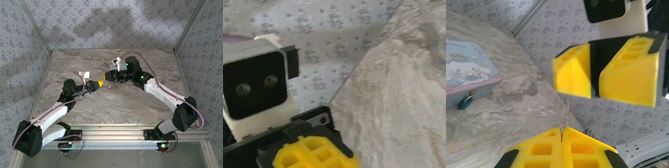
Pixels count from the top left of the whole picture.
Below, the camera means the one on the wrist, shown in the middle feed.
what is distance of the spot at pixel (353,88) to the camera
0.613 metres.
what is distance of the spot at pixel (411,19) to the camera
0.555 metres.
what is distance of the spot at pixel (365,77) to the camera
0.596 metres.
